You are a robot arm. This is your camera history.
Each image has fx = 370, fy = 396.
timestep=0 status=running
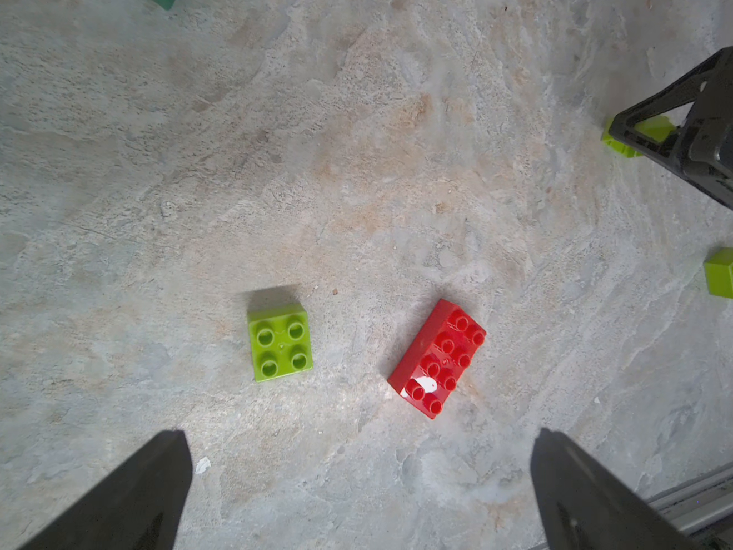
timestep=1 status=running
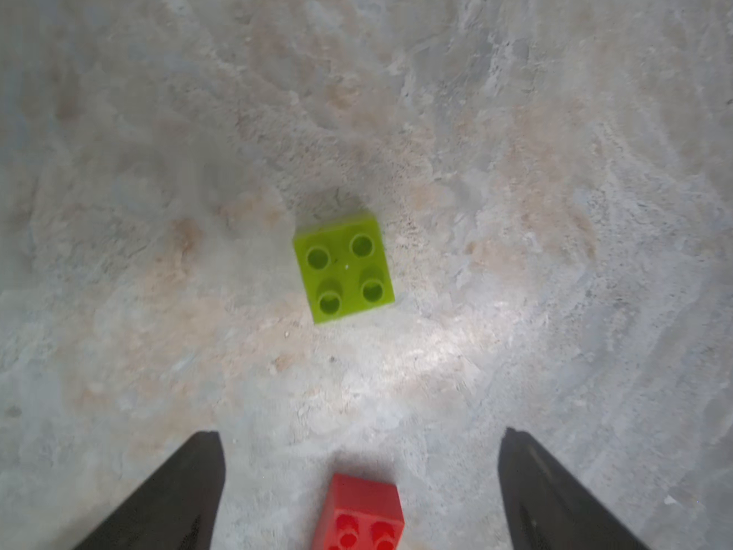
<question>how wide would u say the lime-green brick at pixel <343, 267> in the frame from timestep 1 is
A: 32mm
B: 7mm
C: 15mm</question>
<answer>A</answer>
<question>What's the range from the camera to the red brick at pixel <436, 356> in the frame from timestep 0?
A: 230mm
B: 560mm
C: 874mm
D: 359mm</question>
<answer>A</answer>
